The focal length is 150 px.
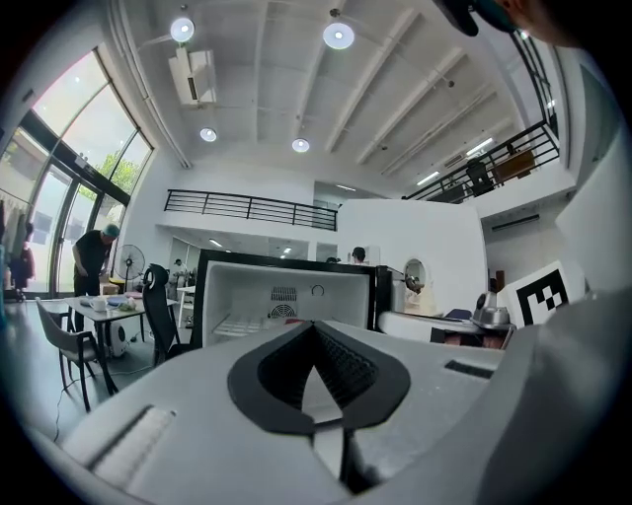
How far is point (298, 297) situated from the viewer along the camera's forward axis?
0.504 metres

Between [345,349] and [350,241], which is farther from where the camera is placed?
[350,241]

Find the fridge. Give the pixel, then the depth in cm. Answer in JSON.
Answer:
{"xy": [247, 296], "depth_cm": 45.5}

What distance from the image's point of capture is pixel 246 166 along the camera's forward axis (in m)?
4.431

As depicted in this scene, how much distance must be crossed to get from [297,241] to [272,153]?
10.999 feet

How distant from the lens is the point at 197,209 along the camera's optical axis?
3.777m

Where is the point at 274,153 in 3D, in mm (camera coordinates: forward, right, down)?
(4710, -1512, -3513)

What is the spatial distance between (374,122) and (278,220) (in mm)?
4477

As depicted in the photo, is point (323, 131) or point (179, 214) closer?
point (179, 214)

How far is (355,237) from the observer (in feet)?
12.900

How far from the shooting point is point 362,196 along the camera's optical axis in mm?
5829

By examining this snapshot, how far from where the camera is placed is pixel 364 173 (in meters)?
5.672

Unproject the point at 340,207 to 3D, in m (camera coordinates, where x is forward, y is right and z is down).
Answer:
(5.215, 0.870, -1.554)

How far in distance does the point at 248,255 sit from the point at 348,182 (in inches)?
232.98

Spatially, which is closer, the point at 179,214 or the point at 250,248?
the point at 179,214

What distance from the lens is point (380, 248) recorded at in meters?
2.971

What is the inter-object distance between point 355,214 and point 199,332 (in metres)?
4.264

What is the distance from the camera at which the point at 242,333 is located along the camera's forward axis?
11.43 inches
